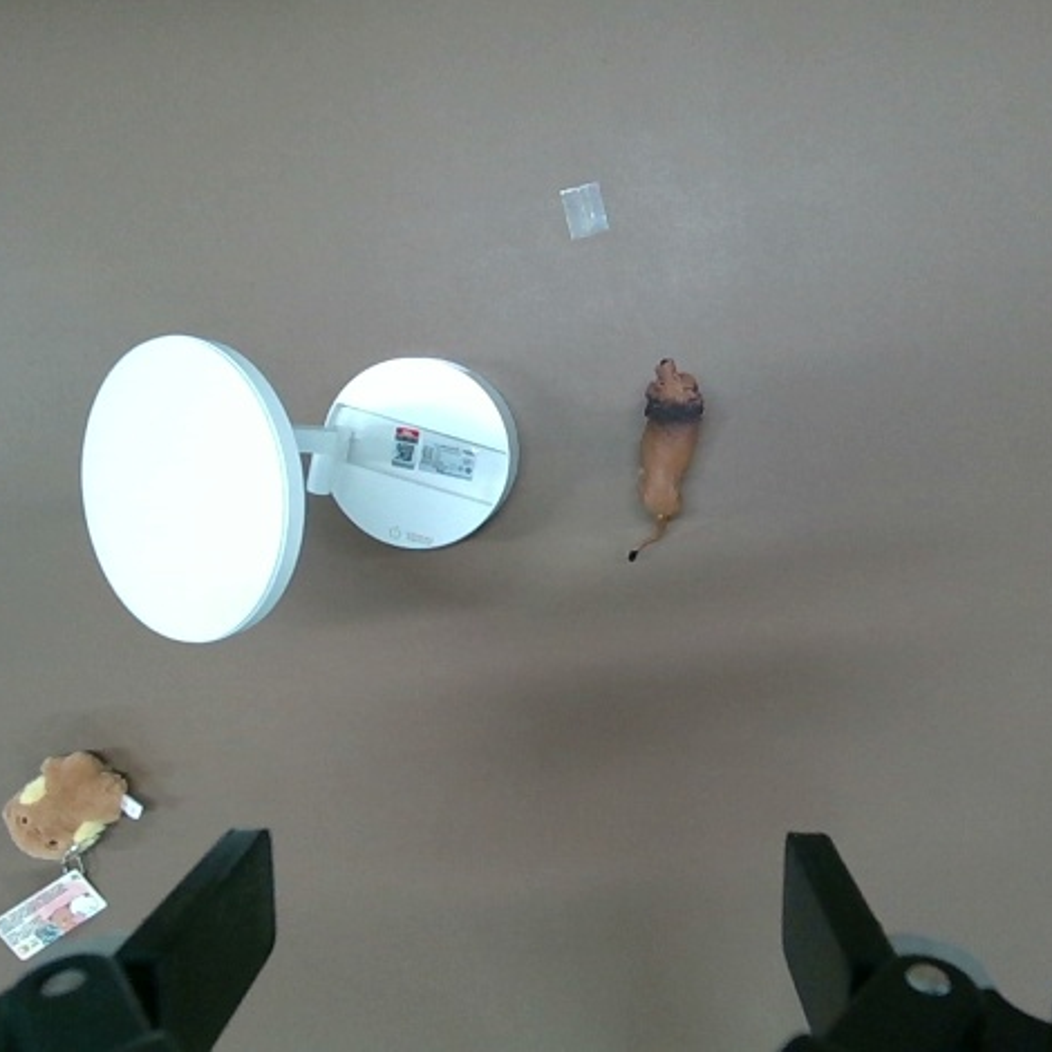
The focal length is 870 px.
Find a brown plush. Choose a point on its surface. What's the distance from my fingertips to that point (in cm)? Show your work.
Where the fingertips would meet: pixel (532, 852), depth ≈ 16.4 cm
Brown plush: pixel (59, 815), depth ≈ 58.1 cm
Ahead = object depth - fingertip depth = 58.1 - 16.4 = 41.7 cm
Right of the fingertips ≈ -34.6 cm
Down from the fingertips ≈ 13.4 cm
Total distance = √(ahead² + right² + down²) = √(41.7² + (-34.6)² + 13.4²) = 55.8 cm
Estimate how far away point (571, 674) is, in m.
0.578
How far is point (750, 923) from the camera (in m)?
0.599
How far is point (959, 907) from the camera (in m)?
0.586
